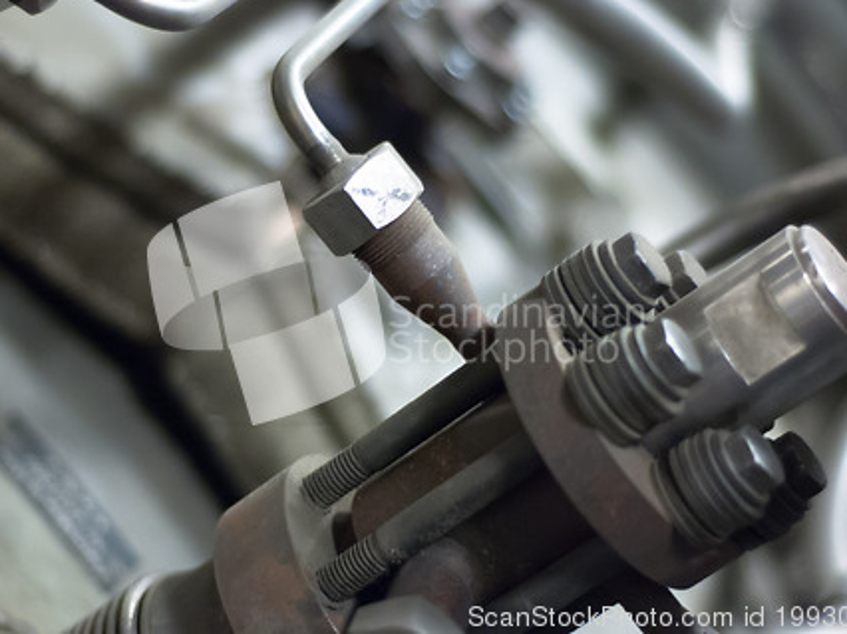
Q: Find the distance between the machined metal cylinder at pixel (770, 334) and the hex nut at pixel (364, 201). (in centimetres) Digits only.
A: 11.5
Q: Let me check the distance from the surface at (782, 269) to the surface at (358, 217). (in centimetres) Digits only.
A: 11.5
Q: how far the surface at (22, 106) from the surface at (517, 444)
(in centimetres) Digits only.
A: 24.8
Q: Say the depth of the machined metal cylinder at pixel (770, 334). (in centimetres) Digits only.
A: 42.0
